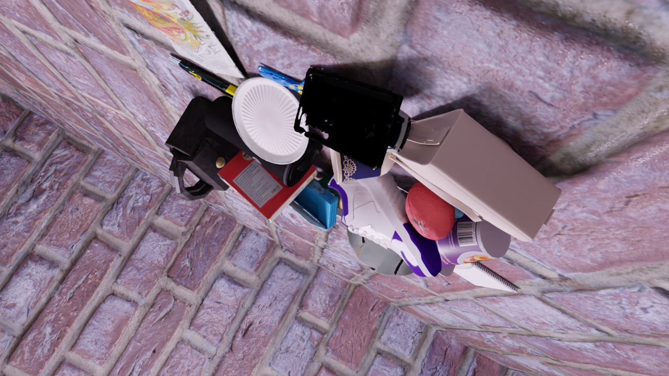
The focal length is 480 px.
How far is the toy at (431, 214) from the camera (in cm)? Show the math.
Edge pixels: (406, 198), (451, 230)
Real span parallel to the image plane ≈ 8.7 cm
Span in the image = sqrt((451 - 406)^2 + (230 - 198)^2) = 55 px
Depth = focal length * real span / span in the image = 480 * 8.7 / 55 = 75.9 cm
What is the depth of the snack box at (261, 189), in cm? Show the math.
Edge pixels: (241, 150), (295, 197)
Real span parallel to the image plane ≈ 14.6 cm
Span in the image = sqrt((295 - 241)^2 + (197 - 150)^2) = 72 px
Depth = focal length * real span / span in the image = 480 * 14.6 / 72 = 97.3 cm
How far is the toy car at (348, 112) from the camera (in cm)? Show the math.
Edge pixels: (299, 101), (401, 133)
Real span parallel to the image plane ≈ 13.9 cm
Span in the image = sqrt((401 - 299)^2 + (133 - 101)^2) = 107 px
Depth = focal length * real span / span in the image = 480 * 13.9 / 107 = 62.4 cm
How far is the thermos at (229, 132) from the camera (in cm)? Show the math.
Edge pixels: (206, 114), (310, 167)
Real span parallel to the image plane ≈ 22.3 cm
Span in the image = sqrt((310 - 206)^2 + (167 - 114)^2) = 117 px
Depth = focal length * real span / span in the image = 480 * 22.3 / 117 = 91.5 cm
